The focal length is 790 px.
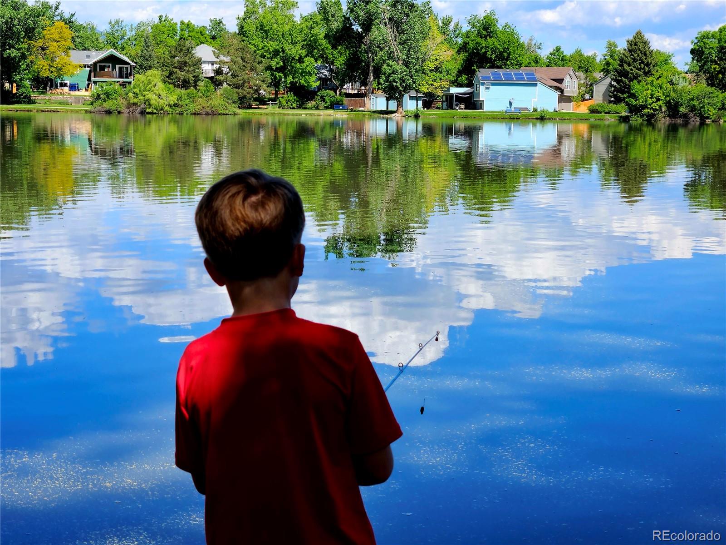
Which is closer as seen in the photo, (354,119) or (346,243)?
(346,243)

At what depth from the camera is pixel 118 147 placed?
2872 cm

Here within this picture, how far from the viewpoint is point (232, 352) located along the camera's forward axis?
180 centimetres

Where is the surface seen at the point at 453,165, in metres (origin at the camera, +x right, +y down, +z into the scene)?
(2.84, -3.34, 24.59)

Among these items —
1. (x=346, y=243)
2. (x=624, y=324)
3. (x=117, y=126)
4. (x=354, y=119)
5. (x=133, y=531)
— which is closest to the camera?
(x=133, y=531)

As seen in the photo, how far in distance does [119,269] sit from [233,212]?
836 cm

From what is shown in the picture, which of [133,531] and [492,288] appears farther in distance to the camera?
[492,288]

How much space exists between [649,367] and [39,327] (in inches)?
216

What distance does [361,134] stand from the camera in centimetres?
4266

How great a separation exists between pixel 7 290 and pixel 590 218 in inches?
388

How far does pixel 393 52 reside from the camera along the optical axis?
7694 centimetres

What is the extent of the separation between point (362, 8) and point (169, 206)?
6820 cm

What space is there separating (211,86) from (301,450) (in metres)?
74.8

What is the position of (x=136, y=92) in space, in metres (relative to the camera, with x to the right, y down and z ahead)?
(-18.49, -14.71, 64.38)

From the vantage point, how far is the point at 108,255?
10.5 meters

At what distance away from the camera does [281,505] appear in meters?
1.83

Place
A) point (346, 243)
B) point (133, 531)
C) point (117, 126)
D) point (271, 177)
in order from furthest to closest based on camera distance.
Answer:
point (117, 126) > point (346, 243) > point (133, 531) > point (271, 177)

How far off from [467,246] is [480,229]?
1608 mm

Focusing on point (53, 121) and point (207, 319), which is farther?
point (53, 121)

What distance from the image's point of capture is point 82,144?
3012 centimetres

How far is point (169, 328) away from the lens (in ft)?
24.2

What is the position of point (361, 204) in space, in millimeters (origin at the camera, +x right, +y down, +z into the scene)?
(-22, -1341, 15570)

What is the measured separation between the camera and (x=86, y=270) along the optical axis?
9.62m
